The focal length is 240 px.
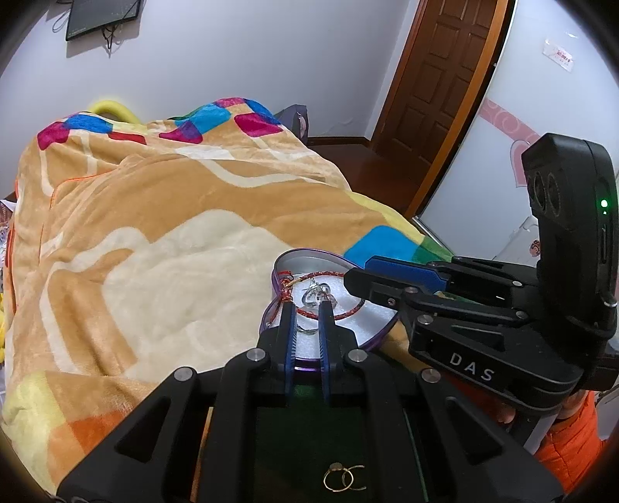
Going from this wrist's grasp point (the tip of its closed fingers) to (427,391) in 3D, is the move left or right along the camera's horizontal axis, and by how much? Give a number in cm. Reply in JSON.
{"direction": "right", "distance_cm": 3.7}

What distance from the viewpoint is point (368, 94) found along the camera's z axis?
1.696 metres

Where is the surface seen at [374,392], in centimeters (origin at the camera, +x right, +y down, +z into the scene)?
(2.0, 4.3, 6.1)

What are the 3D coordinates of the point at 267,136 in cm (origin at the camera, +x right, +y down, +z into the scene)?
(-11.2, -29.7, 57.3)

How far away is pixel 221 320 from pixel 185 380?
0.110 metres

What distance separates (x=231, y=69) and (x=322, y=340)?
1.477 metres

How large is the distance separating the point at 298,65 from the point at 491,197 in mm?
1369

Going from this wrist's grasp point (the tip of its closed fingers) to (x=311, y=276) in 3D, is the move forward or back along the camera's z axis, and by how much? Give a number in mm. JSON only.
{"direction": "forward", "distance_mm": 59}

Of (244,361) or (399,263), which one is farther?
(399,263)

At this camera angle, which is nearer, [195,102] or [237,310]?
[237,310]

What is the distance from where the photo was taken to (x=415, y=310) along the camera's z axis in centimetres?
10.3

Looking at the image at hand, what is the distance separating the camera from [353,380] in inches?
2.78

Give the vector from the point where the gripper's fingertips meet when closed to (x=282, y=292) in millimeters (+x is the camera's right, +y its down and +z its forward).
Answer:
(-19, -4, 35)

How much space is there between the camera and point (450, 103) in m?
1.272

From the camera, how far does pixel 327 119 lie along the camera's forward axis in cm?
171.3

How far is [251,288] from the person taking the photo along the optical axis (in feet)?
0.637

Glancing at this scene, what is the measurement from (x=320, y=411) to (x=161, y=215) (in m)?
0.225

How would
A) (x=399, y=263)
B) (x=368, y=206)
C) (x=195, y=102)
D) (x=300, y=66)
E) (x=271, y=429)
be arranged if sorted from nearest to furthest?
1. (x=271, y=429)
2. (x=399, y=263)
3. (x=368, y=206)
4. (x=195, y=102)
5. (x=300, y=66)

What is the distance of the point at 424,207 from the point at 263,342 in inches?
51.07

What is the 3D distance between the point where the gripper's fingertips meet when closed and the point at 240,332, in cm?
6.6

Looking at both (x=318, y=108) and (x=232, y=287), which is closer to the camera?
(x=232, y=287)

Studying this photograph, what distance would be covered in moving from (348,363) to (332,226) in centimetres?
19.6

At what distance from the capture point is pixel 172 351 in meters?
0.139

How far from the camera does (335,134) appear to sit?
188.5cm

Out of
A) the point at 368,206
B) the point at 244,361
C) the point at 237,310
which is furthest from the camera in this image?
the point at 368,206

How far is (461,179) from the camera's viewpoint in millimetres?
948

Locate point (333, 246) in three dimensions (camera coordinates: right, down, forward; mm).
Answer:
(24, -3, 241)
